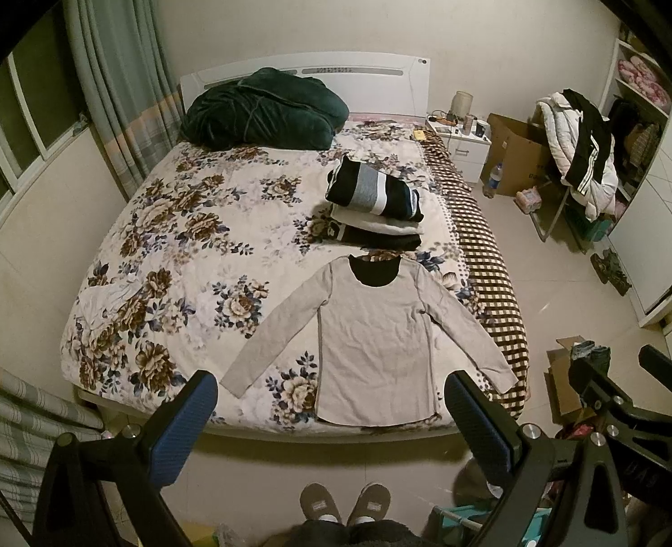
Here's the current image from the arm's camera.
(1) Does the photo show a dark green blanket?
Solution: Yes.
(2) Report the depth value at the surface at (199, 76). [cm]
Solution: About 147.3 centimeters.
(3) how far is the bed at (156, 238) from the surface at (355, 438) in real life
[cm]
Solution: About 105.5 centimeters.
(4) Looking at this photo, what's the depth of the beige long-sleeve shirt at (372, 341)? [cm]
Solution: About 73.4 centimeters.
